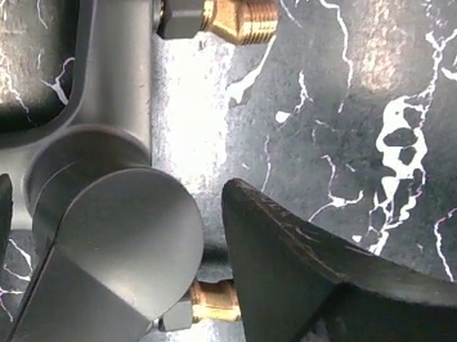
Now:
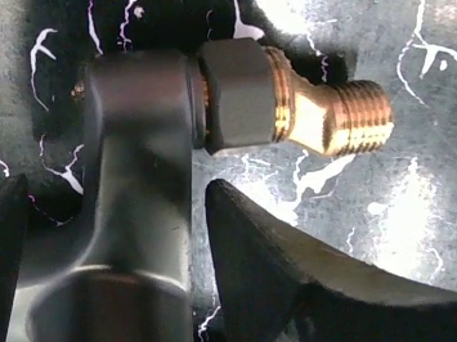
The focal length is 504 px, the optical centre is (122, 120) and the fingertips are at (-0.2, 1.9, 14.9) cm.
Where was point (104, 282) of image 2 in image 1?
[87, 132]
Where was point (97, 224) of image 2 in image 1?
[85, 88]
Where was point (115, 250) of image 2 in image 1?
[96, 109]
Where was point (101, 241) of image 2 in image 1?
[87, 101]
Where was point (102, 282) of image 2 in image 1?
[85, 132]
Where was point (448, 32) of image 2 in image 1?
out of view
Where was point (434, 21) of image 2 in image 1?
out of view
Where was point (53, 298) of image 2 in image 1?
[48, 152]
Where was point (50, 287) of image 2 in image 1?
[46, 144]
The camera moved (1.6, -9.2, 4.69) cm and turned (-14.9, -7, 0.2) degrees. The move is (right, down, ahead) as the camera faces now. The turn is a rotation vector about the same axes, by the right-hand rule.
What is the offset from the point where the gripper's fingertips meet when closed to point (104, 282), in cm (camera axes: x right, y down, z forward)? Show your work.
Same point in image 1: (87, 132)
Lens distortion: small
With the camera's turn undone = (87, 132) rotated by (14.9, 7, -0.2) degrees = (149, -1)
Disparity in y = -1 - 282 = -283 px
Pixels from centre = -1 - 120 = -121 px
Depth = (focal length * move down - pixels from centre * move ahead) / disparity = (504 * (-9.2) - (-121) * 4.69) / (-283) = (-4636.8 - (-567.49)) / (-283) = -4069.31 / (-283) = 14.4 cm
Right of the camera = (x - centre x) * depth / focal length = (104 - 122) * 14.4 / 504 = -0.5 cm
Down from the camera = (y - centre y) * depth / focal length = (282 - 120) * 14.4 / 504 = 4.6 cm
Offset = (right, down, depth) - fingertips = (-0.5, 4.6, 14.4) - (-0.2, 1.9, 14.9) = (-0.3, 2.7, -0.5) cm
Between the fingers? maybe
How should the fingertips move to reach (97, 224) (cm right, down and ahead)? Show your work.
Same point in image 1: (85, 88)
Lens distortion: small
With the camera's turn undone = (85, 88) rotated by (14.9, 7, -0.2) degrees = (146, -49)
Disparity in y = -49 - 224 = -273 px
Pixels from centre = -49 - 120 = -169 px
Depth = (focal length * move down - pixels from centre * move ahead) / disparity = (504 * (-9.2) - (-169) * 4.69) / (-273) = (-4636.8 - (-792.61)) / (-273) = -3844.19 / (-273) = 14.1 cm
Right of the camera = (x - centre x) * depth / focal length = (97 - 122) * 14.1 / 504 = -0.7 cm
Down from the camera = (y - centre y) * depth / focal length = (224 - 120) * 14.1 / 504 = 2.9 cm
Offset = (right, down, depth) - fingertips = (-0.7, 2.9, 14.1) - (-0.2, 1.9, 14.9) = (-0.5, 1.0, -0.8) cm
Between the fingers? yes
